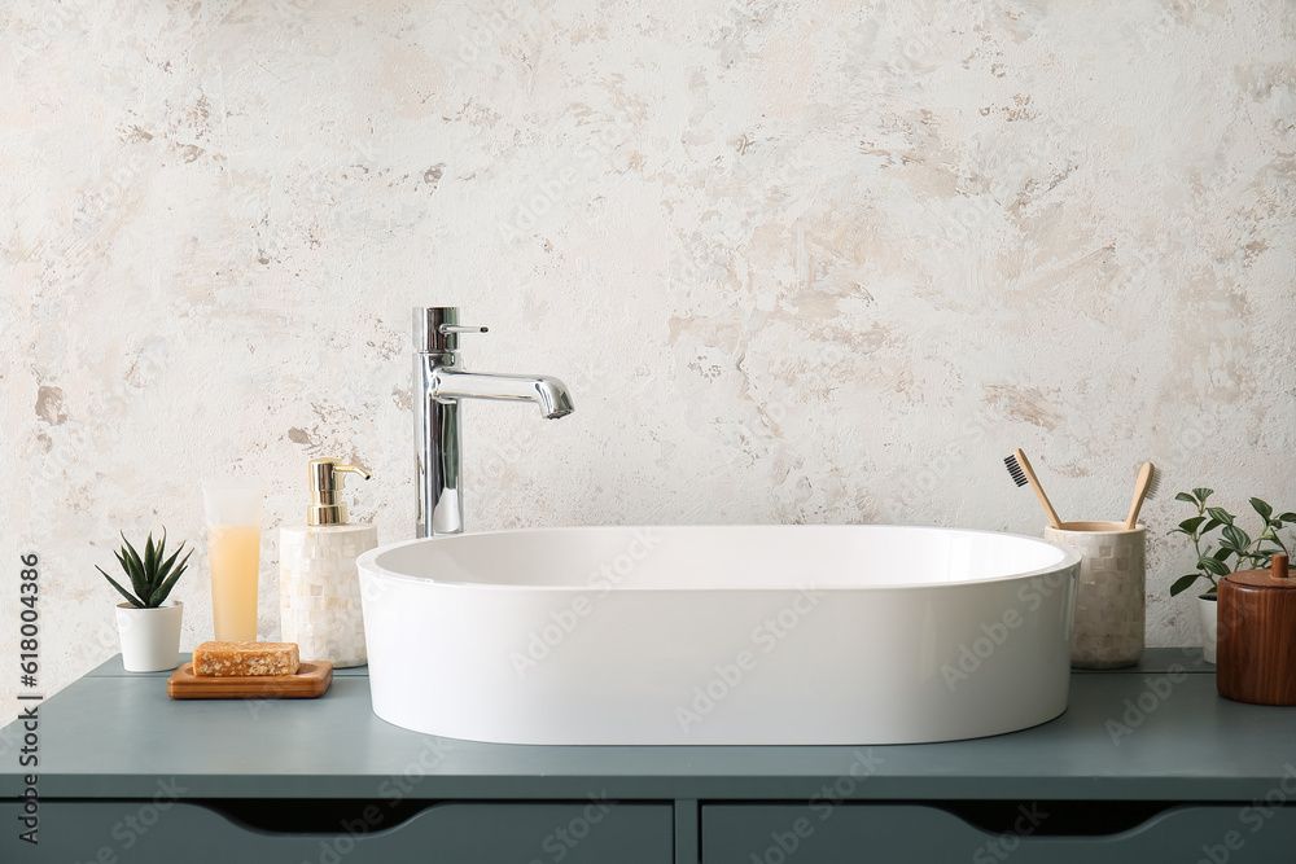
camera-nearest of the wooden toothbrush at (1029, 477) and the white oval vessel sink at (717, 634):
the white oval vessel sink
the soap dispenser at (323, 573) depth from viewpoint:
1.43m
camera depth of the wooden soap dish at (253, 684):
1.33m
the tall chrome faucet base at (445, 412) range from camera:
1.48m
